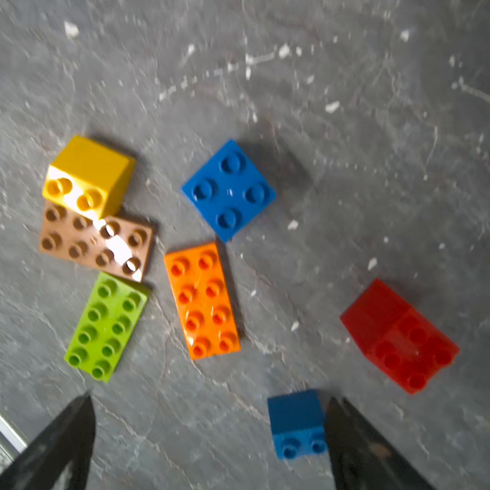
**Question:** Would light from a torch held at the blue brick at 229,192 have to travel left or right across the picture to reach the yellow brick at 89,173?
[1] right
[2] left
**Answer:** 2

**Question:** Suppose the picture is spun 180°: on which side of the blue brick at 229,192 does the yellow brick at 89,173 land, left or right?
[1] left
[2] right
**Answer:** 2

